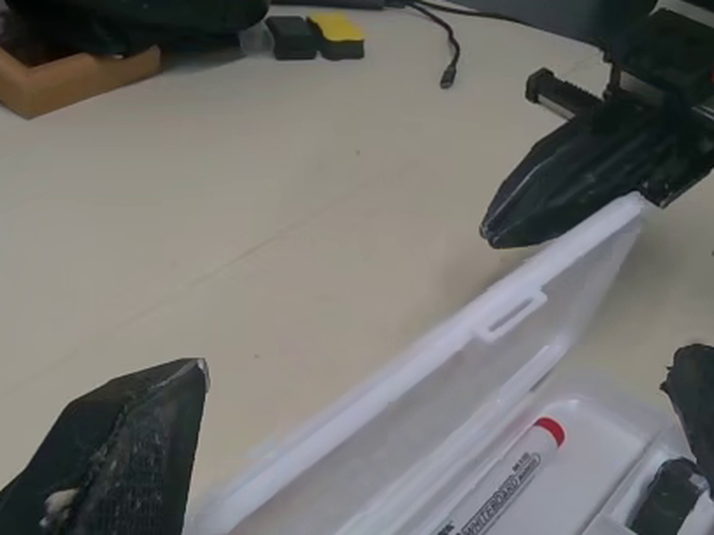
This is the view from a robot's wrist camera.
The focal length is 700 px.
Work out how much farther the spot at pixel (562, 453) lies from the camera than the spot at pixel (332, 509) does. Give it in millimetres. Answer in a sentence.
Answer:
Relative to the spot at pixel (332, 509), the spot at pixel (562, 453) is further back by 59 millimetres.
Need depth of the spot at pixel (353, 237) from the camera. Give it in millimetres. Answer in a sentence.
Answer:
From the lens, the spot at pixel (353, 237) is about 389 millimetres away.
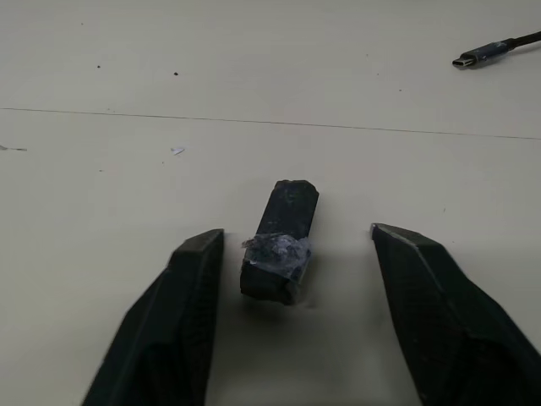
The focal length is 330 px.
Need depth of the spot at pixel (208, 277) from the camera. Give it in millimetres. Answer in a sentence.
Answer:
From the lens, the spot at pixel (208, 277) is about 80 millimetres away.
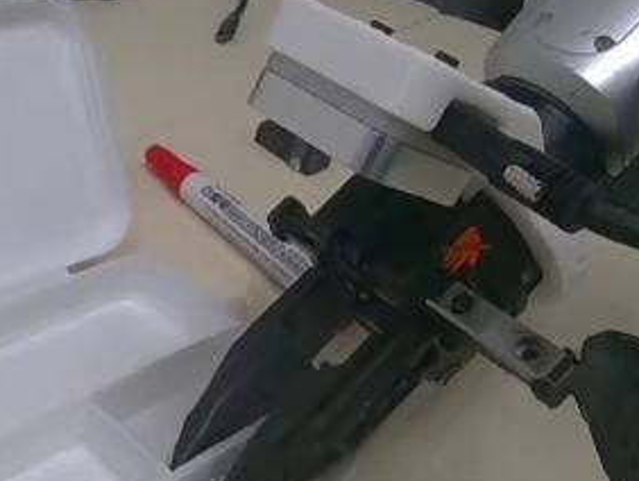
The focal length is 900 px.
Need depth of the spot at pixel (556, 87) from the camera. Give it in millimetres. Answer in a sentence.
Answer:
From the lens, the spot at pixel (556, 87) is about 241 millimetres away.
